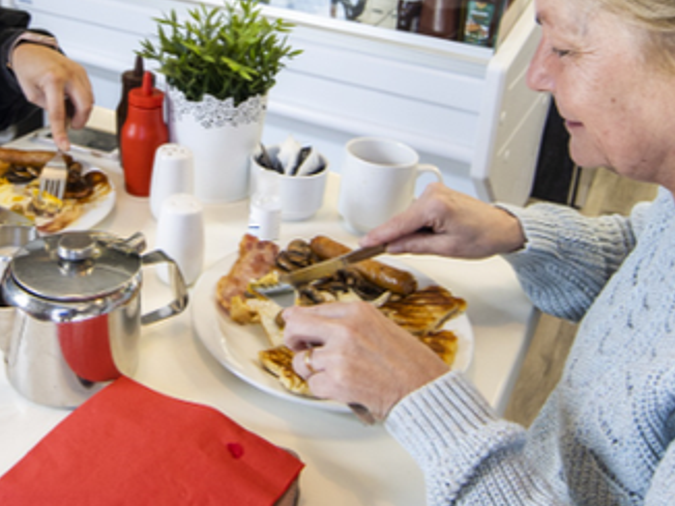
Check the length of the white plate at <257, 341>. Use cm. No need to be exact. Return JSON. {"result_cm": 23}
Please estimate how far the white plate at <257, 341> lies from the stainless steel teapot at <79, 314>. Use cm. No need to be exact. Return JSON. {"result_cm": 18}
